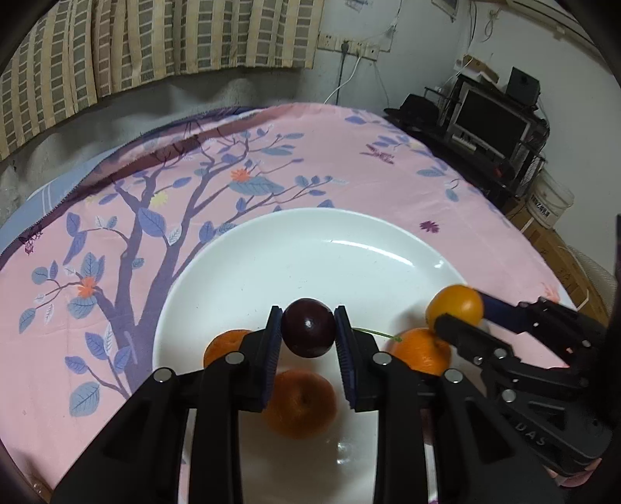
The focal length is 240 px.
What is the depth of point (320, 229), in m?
0.219
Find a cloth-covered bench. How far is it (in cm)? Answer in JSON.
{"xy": [349, 154], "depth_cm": 38.1}
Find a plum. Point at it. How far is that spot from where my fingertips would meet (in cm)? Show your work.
Where the fingertips would meet: at (306, 317), depth ≈ 13.1 cm
Plum: at (308, 328), depth ≈ 10.2 cm
Forward = object depth − fingertip depth = 10.2 − 13.1 = -2.9 cm
Right of the fingertips ≈ 0.1 cm
Down from the fingertips ≈ -0.3 cm
Distance = √(forward² + right² + down²) = √((-2.9)² + 0.1² + (-0.3)²) = 2.9 cm
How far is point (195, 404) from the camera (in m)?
0.063
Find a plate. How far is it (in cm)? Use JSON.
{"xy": [294, 248], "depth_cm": 21.0}
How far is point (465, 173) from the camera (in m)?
0.812
